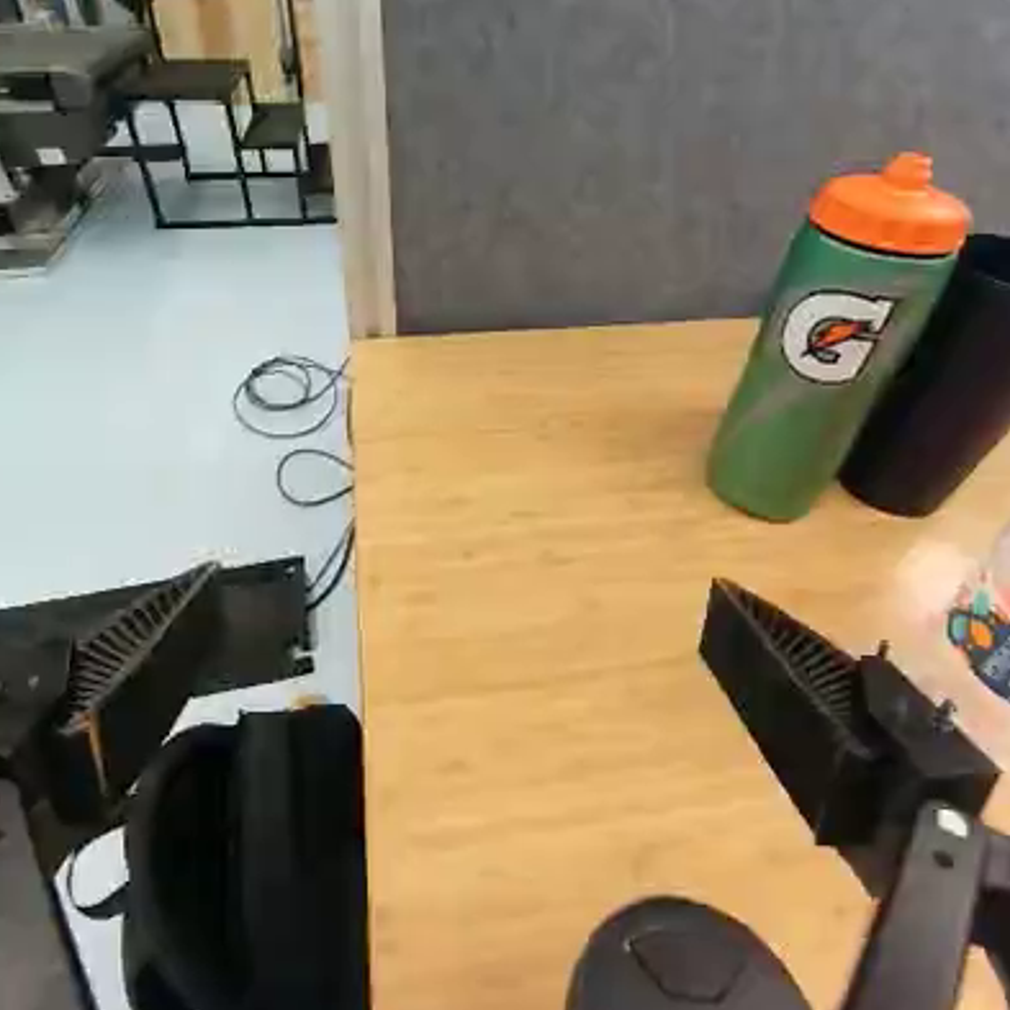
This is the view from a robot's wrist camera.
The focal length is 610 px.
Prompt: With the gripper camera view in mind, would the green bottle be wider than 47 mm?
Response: yes

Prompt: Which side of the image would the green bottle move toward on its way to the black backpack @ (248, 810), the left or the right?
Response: left

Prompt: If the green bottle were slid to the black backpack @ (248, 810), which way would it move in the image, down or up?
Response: down

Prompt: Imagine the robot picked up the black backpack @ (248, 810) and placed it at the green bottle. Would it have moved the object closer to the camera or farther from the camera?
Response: closer

